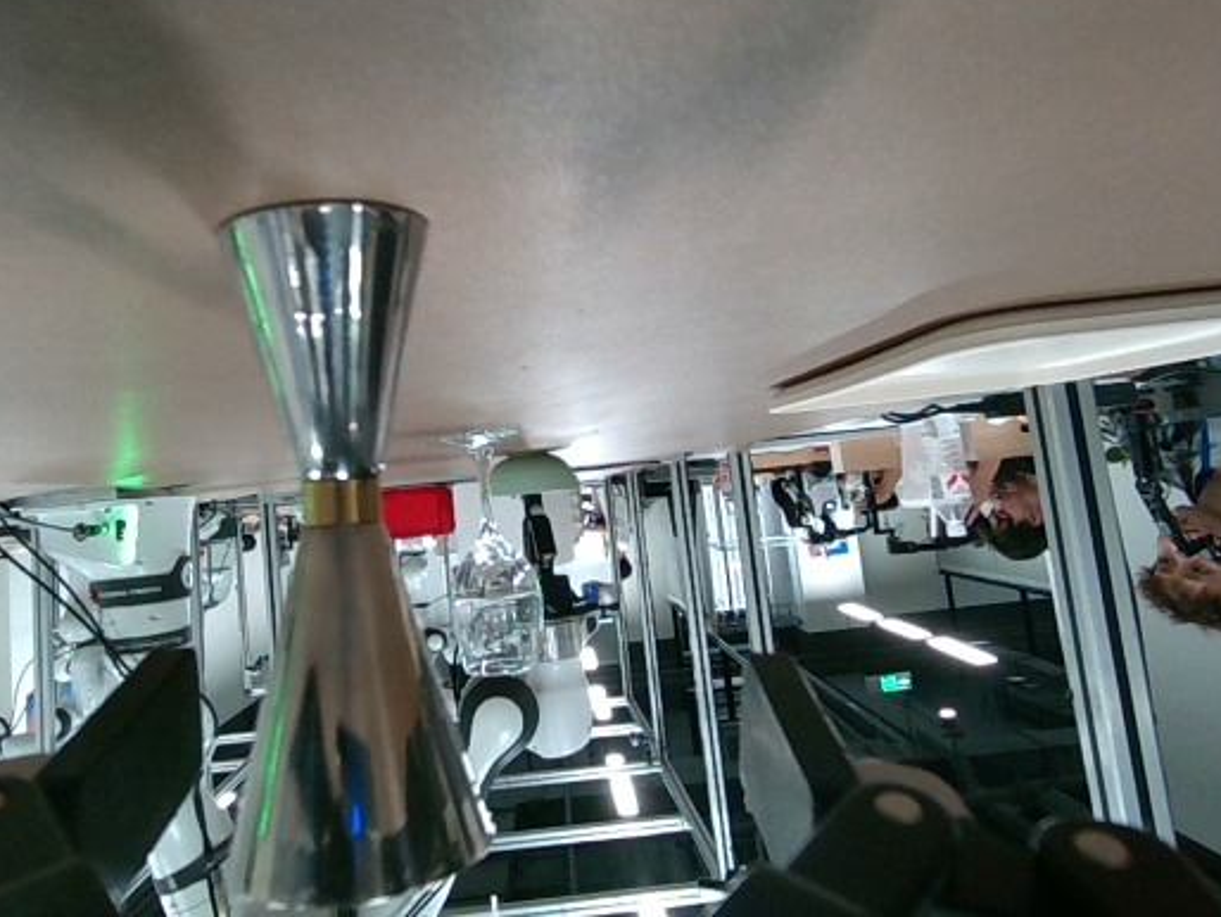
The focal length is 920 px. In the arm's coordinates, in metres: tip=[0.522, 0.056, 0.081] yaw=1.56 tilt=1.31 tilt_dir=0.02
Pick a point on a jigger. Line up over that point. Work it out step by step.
Jigger: pixel (345, 680)
Where the gripper would land: (472, 705)
Gap right in the image ≈ -0.020 m
Gap up in the image ≈ 0.012 m
Image right, in the arm's axes = (cos(yaw), sin(yaw)) = (cos(1.56), sin(1.56)) = (0.011, 1.000)
Image up, in the arm's axes = (-sin(yaw), cos(yaw)) = (-1.000, 0.011)
Move = gap right · image right + gap up · image up = -0.020 · (0.011, 1.000) + 0.012 · (-1.000, 0.011) = (-0.012, -0.020) m
Target = tip + move = (0.522, 0.056) + (-0.012, -0.020) = (0.510, 0.036) m
Length of the move = √((-0.012)² + (-0.020)²) = 0.023 m
Already lined up (within 0.02 m)? 0.023 ≥ 0.02, so no
